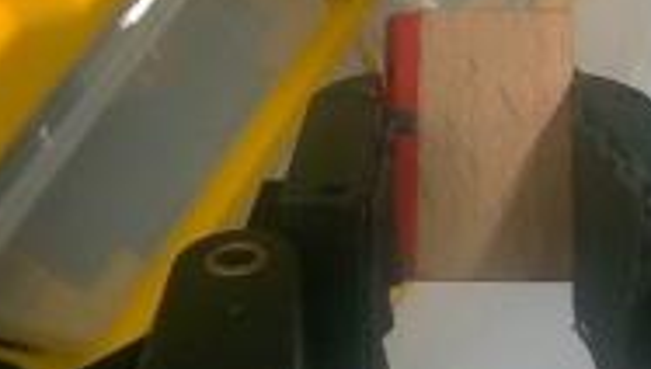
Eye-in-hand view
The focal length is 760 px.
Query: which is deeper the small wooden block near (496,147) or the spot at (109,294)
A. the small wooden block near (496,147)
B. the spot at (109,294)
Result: B.
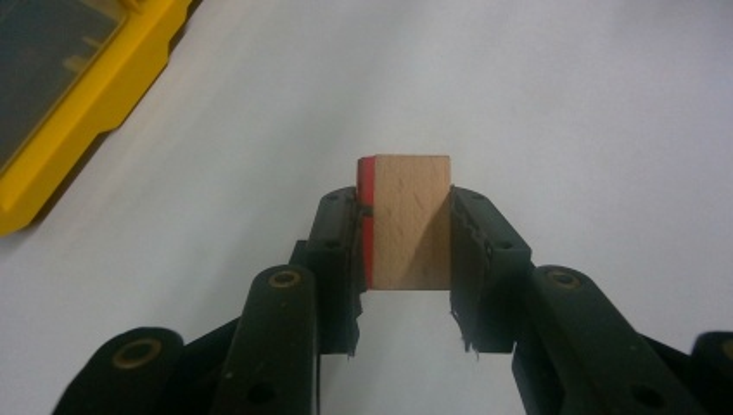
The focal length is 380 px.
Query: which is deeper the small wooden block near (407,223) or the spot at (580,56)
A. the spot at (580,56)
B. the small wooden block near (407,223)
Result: A.
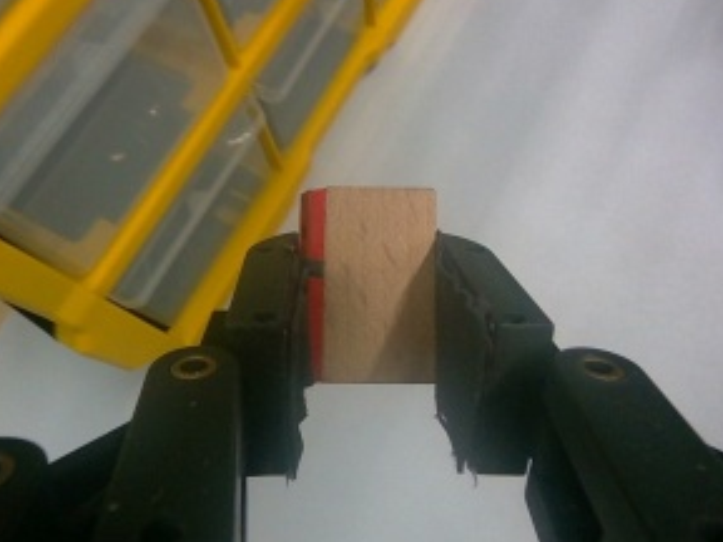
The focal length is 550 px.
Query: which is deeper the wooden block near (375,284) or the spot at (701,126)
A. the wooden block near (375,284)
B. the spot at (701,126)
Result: B.
